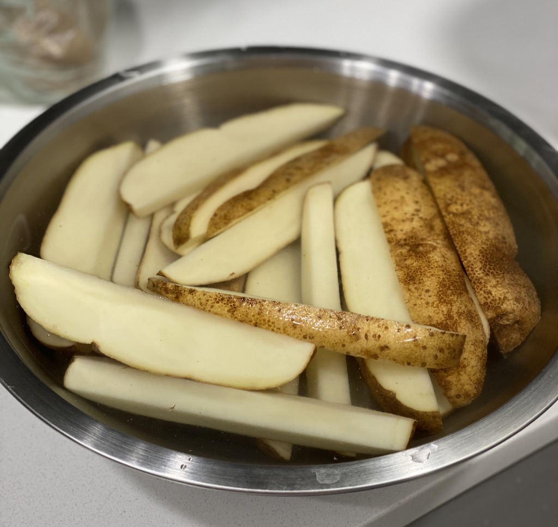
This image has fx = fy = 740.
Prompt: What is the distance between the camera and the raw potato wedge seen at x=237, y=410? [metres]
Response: 0.235 m

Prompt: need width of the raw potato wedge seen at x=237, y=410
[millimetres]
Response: 14 mm

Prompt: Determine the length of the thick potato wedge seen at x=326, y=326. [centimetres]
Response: 10.4 cm

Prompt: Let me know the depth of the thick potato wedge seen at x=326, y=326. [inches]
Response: 9.4 in

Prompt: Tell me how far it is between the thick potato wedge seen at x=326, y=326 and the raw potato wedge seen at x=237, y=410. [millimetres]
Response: 39 mm

